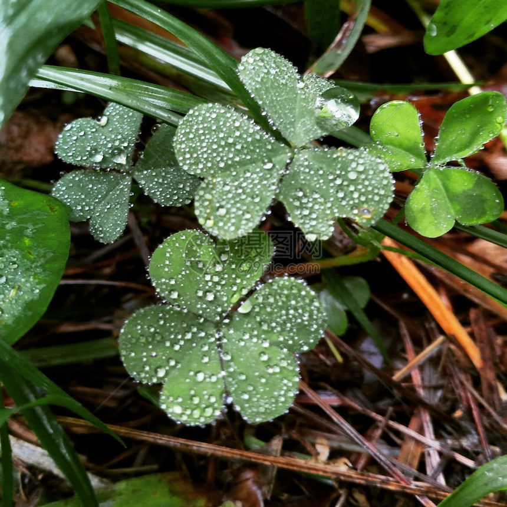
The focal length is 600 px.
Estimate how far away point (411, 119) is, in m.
0.07
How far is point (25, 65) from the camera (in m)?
0.06
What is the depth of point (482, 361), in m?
0.09
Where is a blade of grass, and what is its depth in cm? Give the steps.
Pixel: (124, 92)
Edges: (38, 71), (204, 102)
Apparent size = √((204 − 38)² + (102 − 71)²) = 169 px
True size ≈ 2.0 cm
Distance from the camera = focal length × true size ÷ apparent size = 600 × 2.0 ÷ 169 = 7.1 cm
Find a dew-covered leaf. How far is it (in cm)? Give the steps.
Pixel: (270, 346)
Edges: (245, 417), (292, 278)
Apparent size = √((292 − 245)² + (417 − 278)²) = 147 px
True size ≈ 1.7 cm
Distance from the camera = focal length × true size ÷ apparent size = 600 × 1.7 ÷ 147 = 6.9 cm
